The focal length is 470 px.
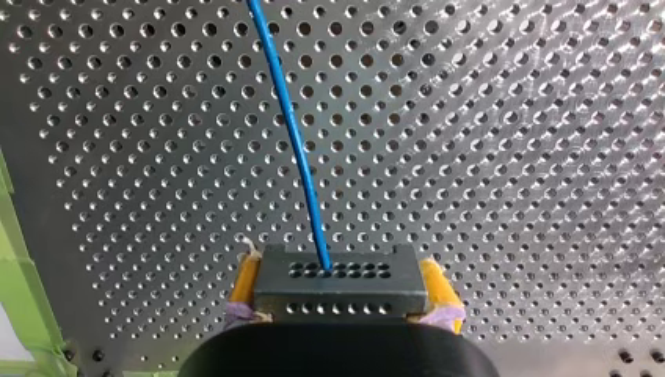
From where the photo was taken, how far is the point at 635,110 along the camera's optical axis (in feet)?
1.037

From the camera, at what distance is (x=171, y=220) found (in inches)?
14.43

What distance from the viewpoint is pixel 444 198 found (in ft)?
1.154

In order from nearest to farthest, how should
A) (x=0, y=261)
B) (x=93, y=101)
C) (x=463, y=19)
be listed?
1. (x=463, y=19)
2. (x=93, y=101)
3. (x=0, y=261)

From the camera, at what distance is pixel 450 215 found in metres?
0.359

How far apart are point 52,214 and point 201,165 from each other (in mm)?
128

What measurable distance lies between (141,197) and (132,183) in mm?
13

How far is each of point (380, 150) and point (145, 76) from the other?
0.165 metres

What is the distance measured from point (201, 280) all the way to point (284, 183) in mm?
120

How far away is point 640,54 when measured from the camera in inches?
11.73

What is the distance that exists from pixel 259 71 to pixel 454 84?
127 millimetres

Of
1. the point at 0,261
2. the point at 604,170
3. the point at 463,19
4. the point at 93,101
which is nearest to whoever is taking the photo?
the point at 463,19

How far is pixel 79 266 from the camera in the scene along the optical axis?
390mm

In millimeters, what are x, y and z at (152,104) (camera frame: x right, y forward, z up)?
(-122, 319, 65)

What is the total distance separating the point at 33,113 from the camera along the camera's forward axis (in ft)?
1.062

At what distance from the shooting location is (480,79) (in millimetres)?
307

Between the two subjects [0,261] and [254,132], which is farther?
[0,261]

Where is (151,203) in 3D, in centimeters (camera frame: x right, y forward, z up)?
(-13.9, 35.9, -0.1)

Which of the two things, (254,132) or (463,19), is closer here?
(463,19)

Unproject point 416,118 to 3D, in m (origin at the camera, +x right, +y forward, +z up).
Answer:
(0.056, 0.322, 0.057)

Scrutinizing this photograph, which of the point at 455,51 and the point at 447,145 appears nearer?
the point at 455,51

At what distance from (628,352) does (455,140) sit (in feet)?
0.903

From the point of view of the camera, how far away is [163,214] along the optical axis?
1.198 feet
